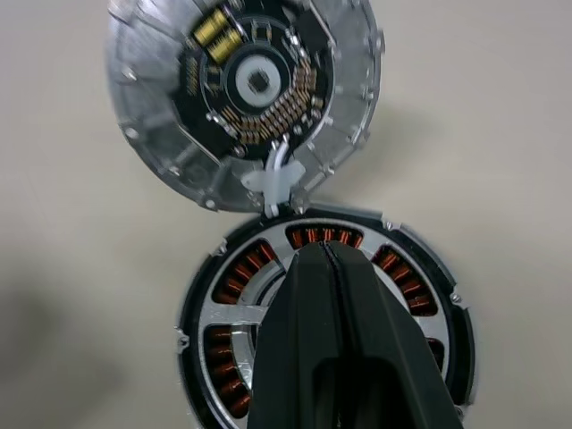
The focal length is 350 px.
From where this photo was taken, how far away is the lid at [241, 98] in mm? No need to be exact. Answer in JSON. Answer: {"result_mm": 117}
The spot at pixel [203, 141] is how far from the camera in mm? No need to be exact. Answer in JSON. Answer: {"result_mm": 118}
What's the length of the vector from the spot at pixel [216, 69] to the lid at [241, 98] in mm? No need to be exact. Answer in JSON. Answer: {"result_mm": 12}
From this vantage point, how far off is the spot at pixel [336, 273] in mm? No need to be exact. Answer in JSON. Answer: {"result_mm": 75}
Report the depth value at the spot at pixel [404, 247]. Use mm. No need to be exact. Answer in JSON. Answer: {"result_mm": 114}
